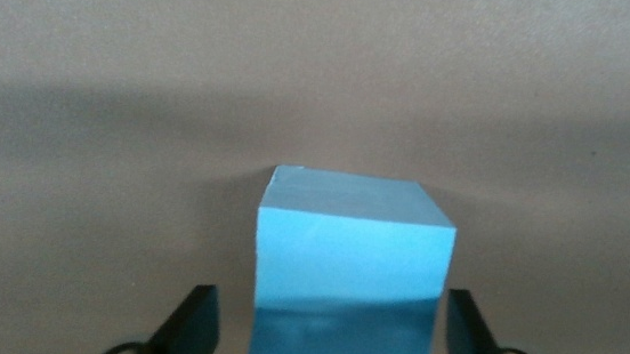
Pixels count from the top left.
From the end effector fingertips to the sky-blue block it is 4 cm.
